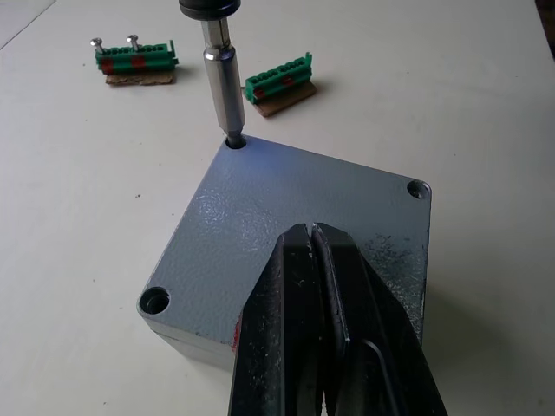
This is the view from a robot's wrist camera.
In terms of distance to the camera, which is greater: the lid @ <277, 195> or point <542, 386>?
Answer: Point <542, 386>.
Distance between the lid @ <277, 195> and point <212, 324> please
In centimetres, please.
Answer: I'd say 4.7 centimetres.
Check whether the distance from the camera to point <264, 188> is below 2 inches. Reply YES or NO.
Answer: NO
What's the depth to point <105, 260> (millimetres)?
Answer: Its depth is about 156 millimetres.
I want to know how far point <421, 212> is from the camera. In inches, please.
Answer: Approximately 4.6 inches.
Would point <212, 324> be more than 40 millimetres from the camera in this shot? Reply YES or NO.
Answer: YES
